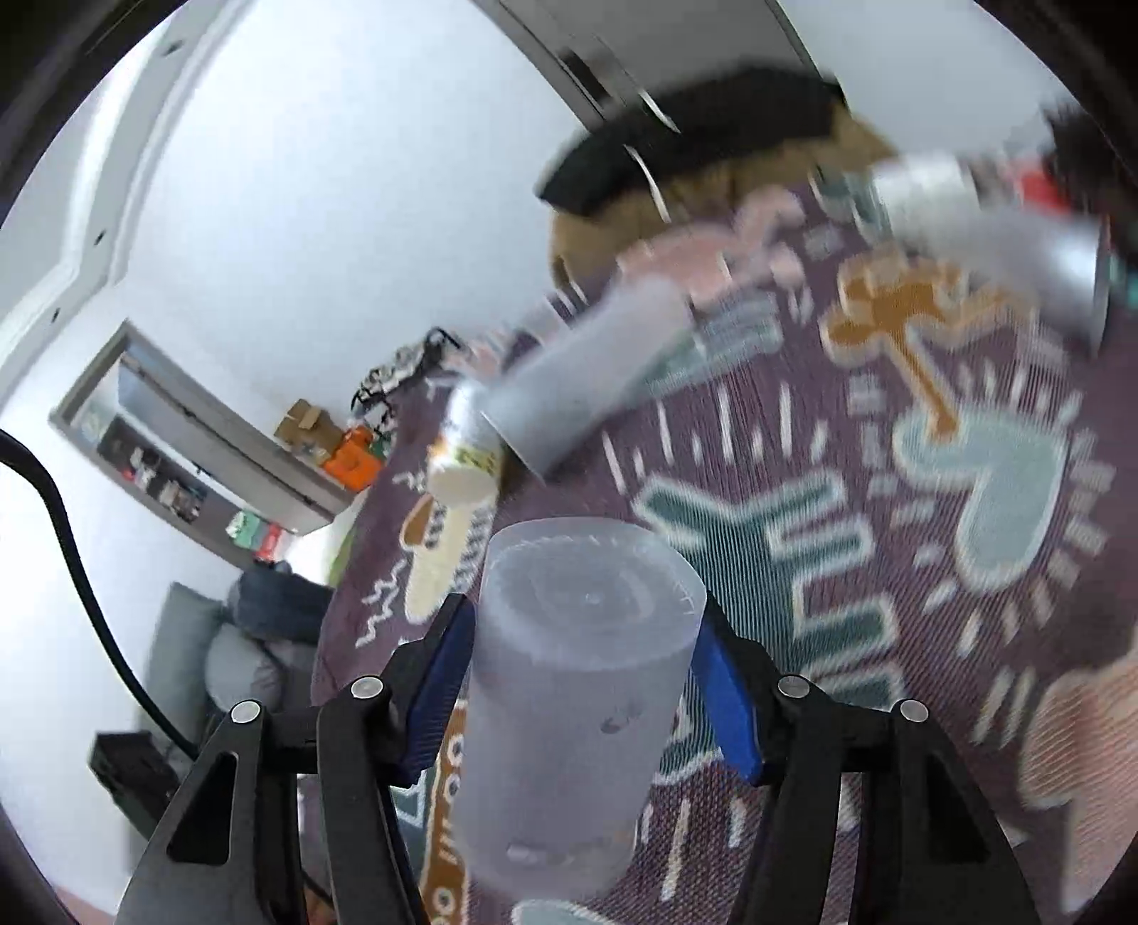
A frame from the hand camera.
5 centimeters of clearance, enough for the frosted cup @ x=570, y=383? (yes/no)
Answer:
No
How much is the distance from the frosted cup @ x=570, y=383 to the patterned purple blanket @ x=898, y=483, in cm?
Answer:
Approximately 22.8 centimeters
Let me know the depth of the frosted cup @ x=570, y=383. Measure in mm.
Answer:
Approximately 314 millimeters
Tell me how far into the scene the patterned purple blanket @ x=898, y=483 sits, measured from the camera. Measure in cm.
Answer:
Approximately 18.5 centimeters
